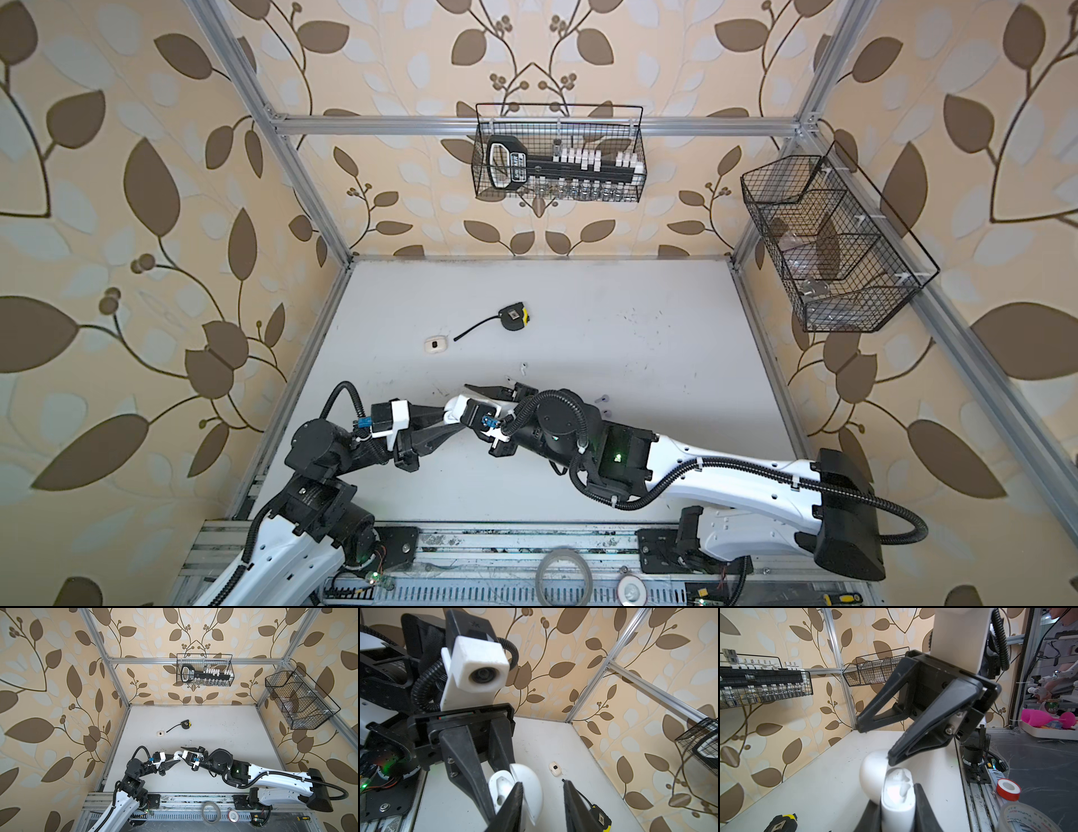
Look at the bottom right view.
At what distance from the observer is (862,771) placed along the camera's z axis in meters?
0.077

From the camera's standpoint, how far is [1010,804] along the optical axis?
28.2 cm

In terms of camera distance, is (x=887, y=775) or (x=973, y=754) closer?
(x=887, y=775)

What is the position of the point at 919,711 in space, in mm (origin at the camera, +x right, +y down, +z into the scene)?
(26, -9, 152)

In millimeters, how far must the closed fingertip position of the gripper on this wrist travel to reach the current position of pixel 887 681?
86

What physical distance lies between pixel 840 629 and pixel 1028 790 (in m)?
1.129

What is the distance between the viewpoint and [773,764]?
52.8 centimetres

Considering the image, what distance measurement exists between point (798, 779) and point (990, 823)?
69.4 cm

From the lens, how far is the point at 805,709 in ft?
2.154

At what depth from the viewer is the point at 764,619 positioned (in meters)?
0.511

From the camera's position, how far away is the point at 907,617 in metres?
0.660

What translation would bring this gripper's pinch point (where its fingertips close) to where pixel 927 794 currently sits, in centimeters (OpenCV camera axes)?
(9.0, 16.6, 29.6)

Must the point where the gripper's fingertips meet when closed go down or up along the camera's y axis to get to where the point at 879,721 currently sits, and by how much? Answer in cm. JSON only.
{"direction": "up", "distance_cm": 5.0}

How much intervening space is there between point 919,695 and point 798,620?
847mm

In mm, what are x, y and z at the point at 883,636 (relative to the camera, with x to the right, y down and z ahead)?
(-86, -454, 728)

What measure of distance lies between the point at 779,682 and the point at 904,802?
557 millimetres

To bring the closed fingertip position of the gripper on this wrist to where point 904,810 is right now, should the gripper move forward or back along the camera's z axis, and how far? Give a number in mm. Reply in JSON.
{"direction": "back", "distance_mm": 30}

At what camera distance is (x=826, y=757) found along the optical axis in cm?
66.5

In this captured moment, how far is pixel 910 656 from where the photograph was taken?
0.141 metres

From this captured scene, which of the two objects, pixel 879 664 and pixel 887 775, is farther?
pixel 879 664

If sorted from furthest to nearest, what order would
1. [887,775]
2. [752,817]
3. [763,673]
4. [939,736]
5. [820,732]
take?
[820,732] → [752,817] → [763,673] → [939,736] → [887,775]

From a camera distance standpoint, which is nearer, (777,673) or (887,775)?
(887,775)

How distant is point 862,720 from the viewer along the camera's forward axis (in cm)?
9.9

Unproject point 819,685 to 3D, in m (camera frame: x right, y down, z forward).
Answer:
(-0.466, -0.193, 0.733)

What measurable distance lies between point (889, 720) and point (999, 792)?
1.345 ft

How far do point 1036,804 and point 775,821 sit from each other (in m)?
0.695

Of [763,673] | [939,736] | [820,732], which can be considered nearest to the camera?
[939,736]
